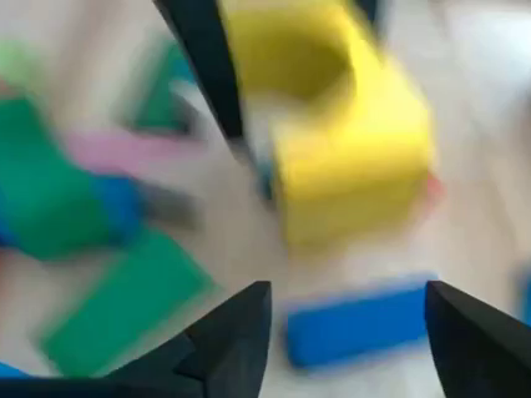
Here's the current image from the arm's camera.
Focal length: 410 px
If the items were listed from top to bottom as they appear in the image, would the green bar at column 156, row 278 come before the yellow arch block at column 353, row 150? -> No.
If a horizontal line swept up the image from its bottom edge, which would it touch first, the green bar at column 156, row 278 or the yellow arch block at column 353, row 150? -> The green bar.
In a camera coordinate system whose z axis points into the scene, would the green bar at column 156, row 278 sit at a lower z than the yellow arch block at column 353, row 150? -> No.
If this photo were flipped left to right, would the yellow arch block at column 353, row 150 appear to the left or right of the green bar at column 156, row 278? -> Left.
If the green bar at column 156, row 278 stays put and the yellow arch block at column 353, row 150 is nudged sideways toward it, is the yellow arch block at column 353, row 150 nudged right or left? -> Left.
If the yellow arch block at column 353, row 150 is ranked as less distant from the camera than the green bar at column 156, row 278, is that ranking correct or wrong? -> Correct.
